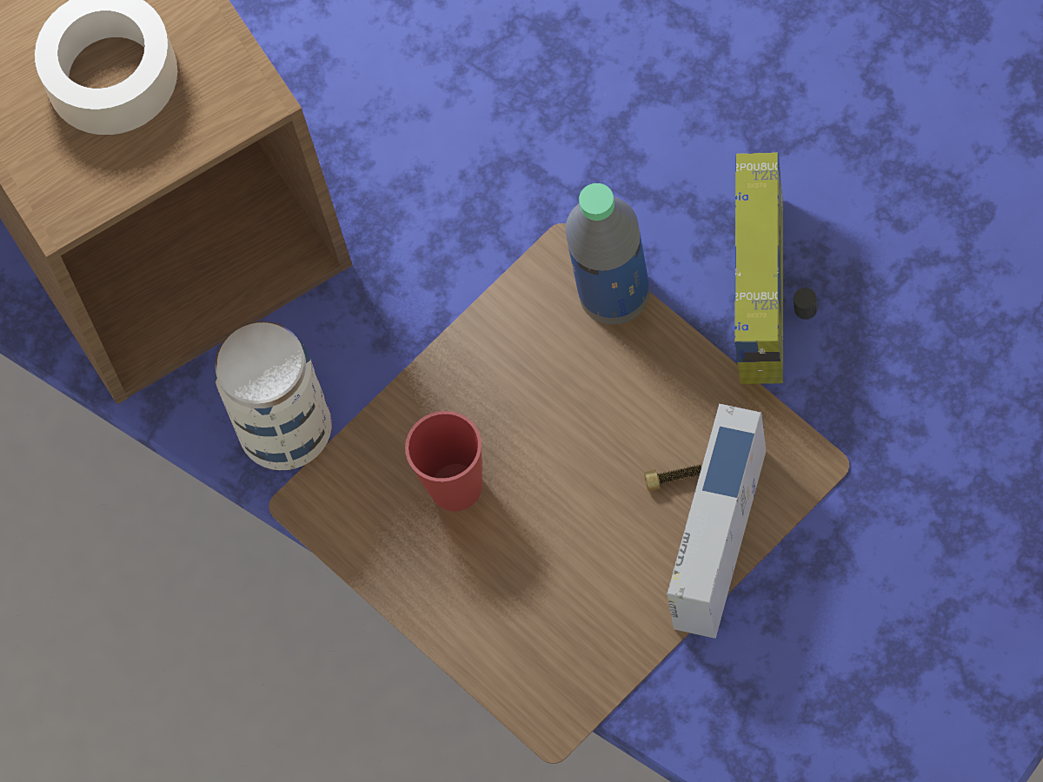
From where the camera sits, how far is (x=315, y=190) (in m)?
3.69

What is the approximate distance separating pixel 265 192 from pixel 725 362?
1.526 feet

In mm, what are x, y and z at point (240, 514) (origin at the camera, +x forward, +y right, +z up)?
(4760, -323, -142)

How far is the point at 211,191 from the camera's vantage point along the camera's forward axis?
3872 mm

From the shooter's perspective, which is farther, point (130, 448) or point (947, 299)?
point (130, 448)

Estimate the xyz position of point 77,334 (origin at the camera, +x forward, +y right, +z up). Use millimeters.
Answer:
(3763, -403, 51)

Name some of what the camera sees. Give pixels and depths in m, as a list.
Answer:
- box [717,521]: 3.600 m

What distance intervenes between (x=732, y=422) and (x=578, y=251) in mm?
204

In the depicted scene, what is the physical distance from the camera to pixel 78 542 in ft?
15.64

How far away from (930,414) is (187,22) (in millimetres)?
750

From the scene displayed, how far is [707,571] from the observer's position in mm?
3583

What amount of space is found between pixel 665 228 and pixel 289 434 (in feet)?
1.35

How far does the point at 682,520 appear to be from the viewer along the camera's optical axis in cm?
369.9

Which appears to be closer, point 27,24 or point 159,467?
point 27,24

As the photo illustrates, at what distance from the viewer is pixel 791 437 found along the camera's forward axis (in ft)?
12.21

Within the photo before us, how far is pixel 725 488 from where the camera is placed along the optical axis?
142.20 inches

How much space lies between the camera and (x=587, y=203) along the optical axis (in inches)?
142.50

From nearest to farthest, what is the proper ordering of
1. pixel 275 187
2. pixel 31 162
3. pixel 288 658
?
pixel 31 162 < pixel 275 187 < pixel 288 658
